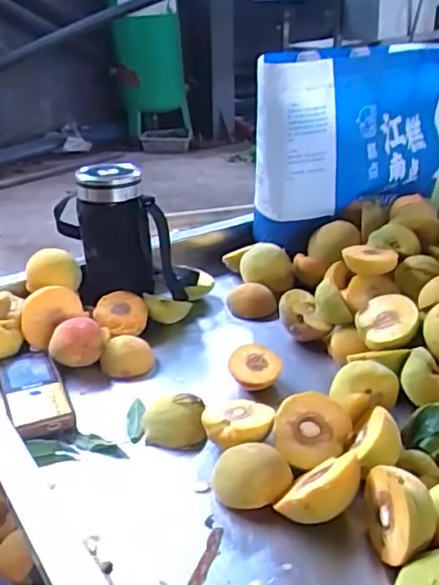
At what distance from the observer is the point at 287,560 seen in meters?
0.415

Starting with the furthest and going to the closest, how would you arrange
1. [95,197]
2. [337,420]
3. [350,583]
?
1. [95,197]
2. [337,420]
3. [350,583]

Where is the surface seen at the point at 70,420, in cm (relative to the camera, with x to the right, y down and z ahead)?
(-13.5, 11.6, 54.3)

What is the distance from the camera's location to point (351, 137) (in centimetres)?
78.4

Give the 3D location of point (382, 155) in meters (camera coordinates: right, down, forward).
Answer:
(0.227, -0.192, 0.836)

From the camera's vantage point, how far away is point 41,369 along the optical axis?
0.608 metres

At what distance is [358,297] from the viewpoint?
0.667 m

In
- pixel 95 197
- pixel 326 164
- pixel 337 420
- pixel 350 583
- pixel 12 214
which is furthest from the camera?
pixel 12 214

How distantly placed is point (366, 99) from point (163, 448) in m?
0.540

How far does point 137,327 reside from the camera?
68.7 centimetres

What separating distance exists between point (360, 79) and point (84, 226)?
406 millimetres

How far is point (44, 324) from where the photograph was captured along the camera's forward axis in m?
0.661

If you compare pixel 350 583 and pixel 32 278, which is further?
pixel 32 278

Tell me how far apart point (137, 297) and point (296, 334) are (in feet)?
0.630

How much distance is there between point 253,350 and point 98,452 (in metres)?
0.189

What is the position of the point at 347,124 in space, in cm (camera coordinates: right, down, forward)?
(16.6, -21.8, 77.5)

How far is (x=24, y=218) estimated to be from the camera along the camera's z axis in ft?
7.150

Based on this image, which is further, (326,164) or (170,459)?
(326,164)

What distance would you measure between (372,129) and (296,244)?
0.622 ft

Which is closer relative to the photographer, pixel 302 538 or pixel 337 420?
pixel 302 538

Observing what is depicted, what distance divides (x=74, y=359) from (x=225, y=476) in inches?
9.44

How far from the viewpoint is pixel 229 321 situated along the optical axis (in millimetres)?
741

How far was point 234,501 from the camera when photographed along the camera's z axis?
1.466ft
